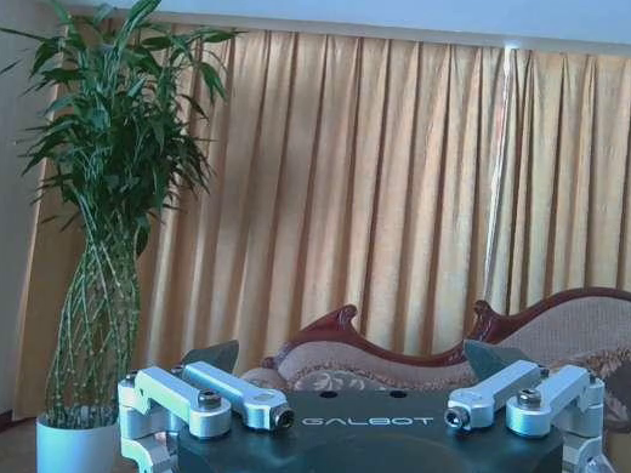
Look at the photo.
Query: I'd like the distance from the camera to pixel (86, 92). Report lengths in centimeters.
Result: Around 194.0 centimeters
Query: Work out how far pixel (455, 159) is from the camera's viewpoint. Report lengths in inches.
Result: Around 101.5 inches
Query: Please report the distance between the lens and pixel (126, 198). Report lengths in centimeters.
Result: Around 196.7 centimeters
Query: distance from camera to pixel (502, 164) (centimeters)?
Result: Around 255.4 centimeters
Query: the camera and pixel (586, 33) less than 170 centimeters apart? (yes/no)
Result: No
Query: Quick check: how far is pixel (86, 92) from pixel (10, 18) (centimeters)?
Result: Around 87.9 centimeters
